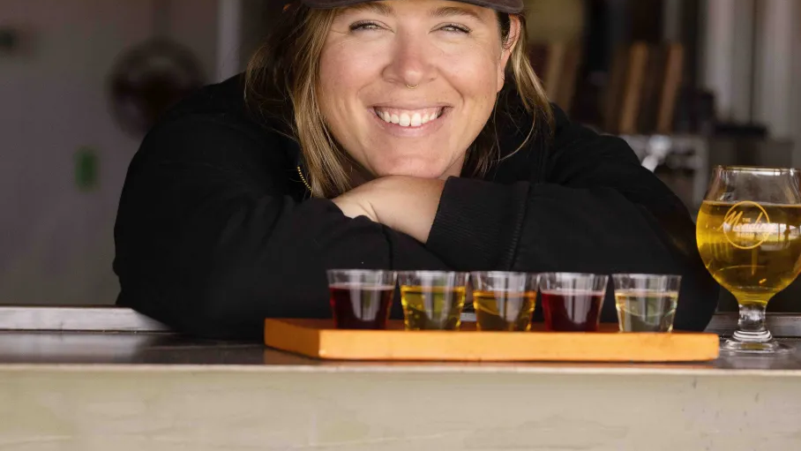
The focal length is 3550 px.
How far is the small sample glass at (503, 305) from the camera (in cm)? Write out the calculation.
Endpoints: (471, 295), (537, 295)
Actual size ≈ 4.9 cm
Apparent size = 537 − 471 = 66 px
Depth = focal length × actual size / apparent size = 3550 × 4.9 / 66 = 263.6 cm
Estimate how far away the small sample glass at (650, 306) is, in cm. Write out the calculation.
Endpoints: (611, 279), (681, 279)
Actual size ≈ 5.2 cm
Apparent size = 681 − 611 = 70 px
Depth = focal length × actual size / apparent size = 3550 × 5.2 / 70 = 263.7 cm
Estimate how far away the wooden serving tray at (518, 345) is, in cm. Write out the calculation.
Endpoints: (265, 339), (718, 347)
Actual size ≈ 33.5 cm
Apparent size = √((718 − 265)² + (347 − 339)²) = 453 px
Depth = focal length × actual size / apparent size = 3550 × 33.5 / 453 = 262.5 cm
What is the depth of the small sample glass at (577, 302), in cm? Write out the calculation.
Endpoints: (538, 284), (607, 284)
Actual size ≈ 5.2 cm
Apparent size = 607 − 538 = 69 px
Depth = focal length × actual size / apparent size = 3550 × 5.2 / 69 = 267.5 cm
